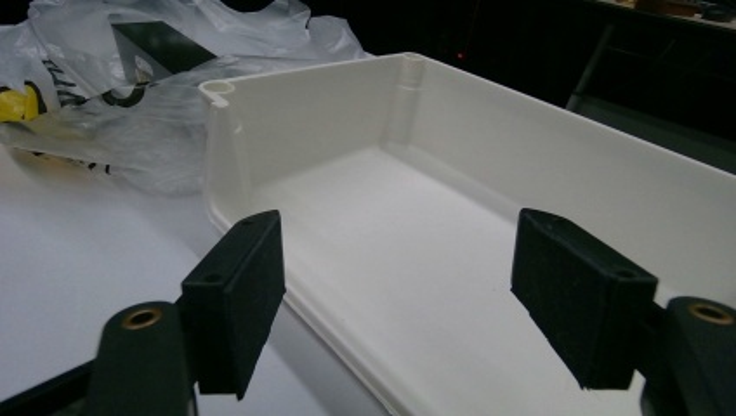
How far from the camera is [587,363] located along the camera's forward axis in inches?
2.90

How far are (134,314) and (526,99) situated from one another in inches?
10.95

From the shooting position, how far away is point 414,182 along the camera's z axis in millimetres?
311

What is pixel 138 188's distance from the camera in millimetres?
258

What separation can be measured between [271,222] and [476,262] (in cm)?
18.5

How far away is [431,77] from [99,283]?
0.907 feet

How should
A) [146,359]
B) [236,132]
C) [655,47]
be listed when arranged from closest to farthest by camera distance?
[146,359]
[236,132]
[655,47]

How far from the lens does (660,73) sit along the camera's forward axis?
1699 mm

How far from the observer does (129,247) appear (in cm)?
21.7

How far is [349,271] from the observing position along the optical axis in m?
0.225

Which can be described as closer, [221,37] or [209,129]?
[209,129]

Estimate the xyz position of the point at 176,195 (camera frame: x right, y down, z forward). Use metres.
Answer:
(-0.131, -0.009, 0.258)

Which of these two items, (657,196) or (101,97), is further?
(657,196)

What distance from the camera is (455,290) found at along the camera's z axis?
224 mm

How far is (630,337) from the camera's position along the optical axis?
7.0 cm

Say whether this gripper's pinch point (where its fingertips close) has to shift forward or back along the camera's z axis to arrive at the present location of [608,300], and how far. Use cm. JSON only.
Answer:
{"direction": "back", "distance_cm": 4.4}

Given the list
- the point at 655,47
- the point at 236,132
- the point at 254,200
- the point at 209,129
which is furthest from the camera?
the point at 655,47

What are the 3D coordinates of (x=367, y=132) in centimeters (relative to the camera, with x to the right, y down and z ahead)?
(0.0, -6.6, 33.0)

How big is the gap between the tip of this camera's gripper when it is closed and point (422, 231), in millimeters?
155

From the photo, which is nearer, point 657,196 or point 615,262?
point 615,262

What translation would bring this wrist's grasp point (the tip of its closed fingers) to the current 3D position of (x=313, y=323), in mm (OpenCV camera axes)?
(-33, 45, 55)

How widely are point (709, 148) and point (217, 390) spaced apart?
1.969 metres

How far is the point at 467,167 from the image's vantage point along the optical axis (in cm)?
32.2

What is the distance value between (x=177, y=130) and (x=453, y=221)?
7.66 inches

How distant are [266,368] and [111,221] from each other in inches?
5.58

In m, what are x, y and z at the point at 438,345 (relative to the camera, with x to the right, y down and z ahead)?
(0.036, 0.071, 0.192)

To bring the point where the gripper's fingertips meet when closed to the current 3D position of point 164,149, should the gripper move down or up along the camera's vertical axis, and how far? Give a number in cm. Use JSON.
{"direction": "up", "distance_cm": 4.3}
